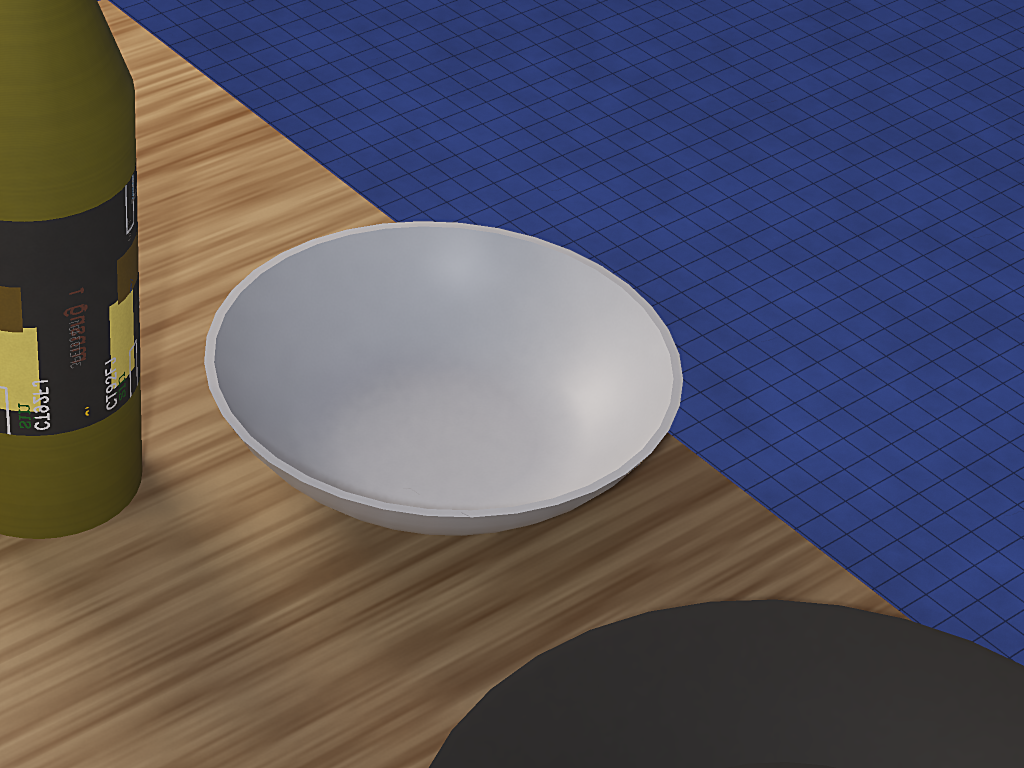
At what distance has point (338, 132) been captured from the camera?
2.391 m

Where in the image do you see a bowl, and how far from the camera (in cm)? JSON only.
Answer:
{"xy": [443, 375], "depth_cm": 80.6}

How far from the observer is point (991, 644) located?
1897 mm

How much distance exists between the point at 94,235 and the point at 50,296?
0.070 ft

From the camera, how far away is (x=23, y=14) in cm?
63.9

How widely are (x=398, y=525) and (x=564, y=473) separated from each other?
74 mm

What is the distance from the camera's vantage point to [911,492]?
203.2 cm

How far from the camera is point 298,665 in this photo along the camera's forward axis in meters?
0.703

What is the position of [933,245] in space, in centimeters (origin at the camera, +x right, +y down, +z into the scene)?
(39.6, -13.0, 231.8)

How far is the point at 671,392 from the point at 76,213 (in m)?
0.195

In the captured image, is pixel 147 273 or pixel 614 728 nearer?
pixel 614 728

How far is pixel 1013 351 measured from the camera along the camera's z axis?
219.7 centimetres

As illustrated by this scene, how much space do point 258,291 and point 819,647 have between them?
8.49 inches

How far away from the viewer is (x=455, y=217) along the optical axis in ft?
7.522

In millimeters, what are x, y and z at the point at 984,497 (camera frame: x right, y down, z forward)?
(390, 94, 2035)

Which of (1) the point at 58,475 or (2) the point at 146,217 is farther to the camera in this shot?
(2) the point at 146,217

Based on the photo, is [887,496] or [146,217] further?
[887,496]

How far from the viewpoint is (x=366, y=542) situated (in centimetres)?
74.5
